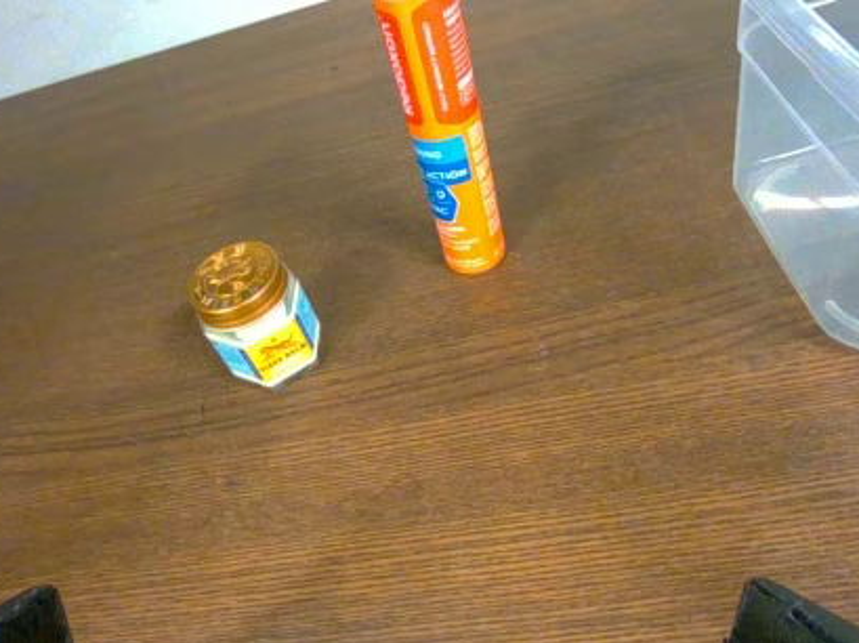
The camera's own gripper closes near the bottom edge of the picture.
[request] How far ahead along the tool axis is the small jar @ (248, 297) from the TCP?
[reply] Roughly 17.8 centimeters
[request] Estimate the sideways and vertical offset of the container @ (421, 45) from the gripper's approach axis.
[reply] 0.5 centimeters right and 7.3 centimeters up
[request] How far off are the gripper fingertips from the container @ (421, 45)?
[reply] Roughly 19.5 centimeters
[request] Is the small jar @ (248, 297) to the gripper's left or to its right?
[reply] Left
